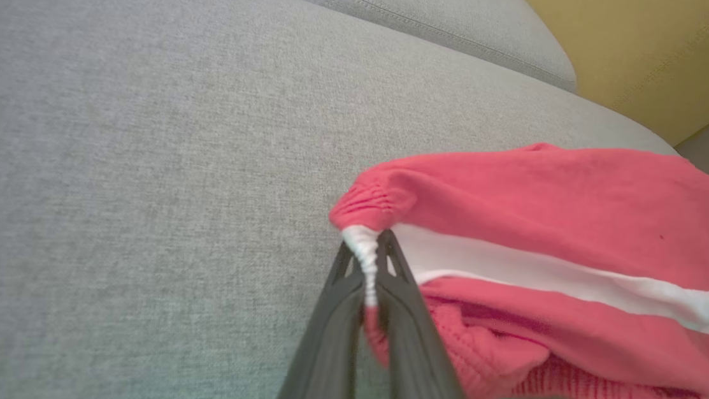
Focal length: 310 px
Give a pixel on a yellow cushion, and its distance along the optical axis in centimeters.
Answer: (650,25), 52.9 cm
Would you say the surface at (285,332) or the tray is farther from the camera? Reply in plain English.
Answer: I can't see the tray here.
Can you tell how far the surface at (295,30) is from the camera (centimeters)? Reply in plain English.
Answer: Estimated at 22.9 cm.
